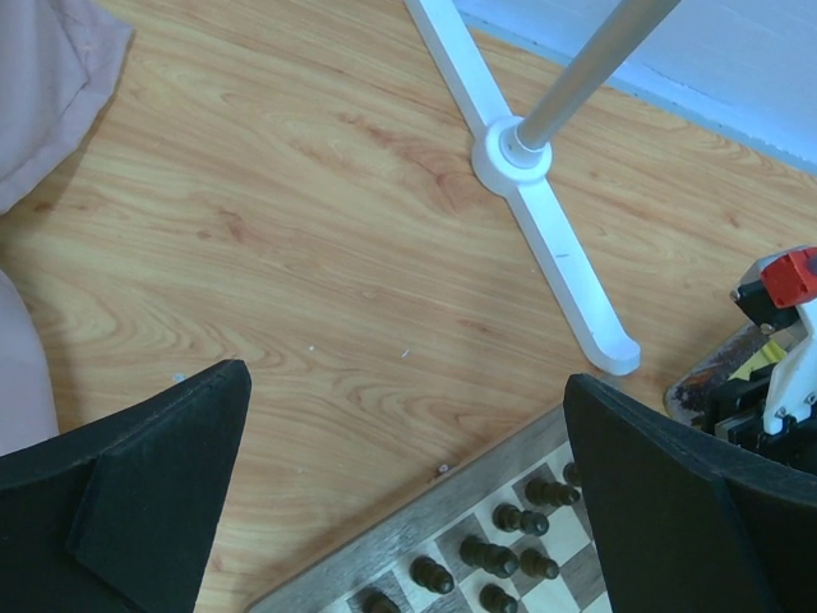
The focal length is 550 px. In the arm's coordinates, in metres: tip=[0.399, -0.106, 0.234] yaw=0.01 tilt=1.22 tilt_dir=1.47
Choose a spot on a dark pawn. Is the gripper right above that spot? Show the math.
Dark pawn: pixel (432, 577)
Where the gripper would land: (304, 445)
Error right in the image ≈ 0.071 m
Error up in the image ≈ -0.072 m
Image right, in the arm's axes = (cos(yaw), sin(yaw)) = (cos(0.01), sin(0.01)) = (1.000, 0.010)
Image up, in the arm's axes = (-sin(yaw), cos(yaw)) = (-0.010, 1.000)
Move = error right * image right + error up * image up = 0.071 * (1.000, 0.010) + (-0.072) * (-0.010, 1.000) = (0.072, -0.071) m
Target = tip + move = (0.399, -0.106) + (0.072, -0.071) = (0.471, -0.177) m
Length of the move = sqrt(0.072^2 + (-0.071)^2) = 0.101 m
Lined up (within 0.02 m)? 0.101 >= 0.02, so no
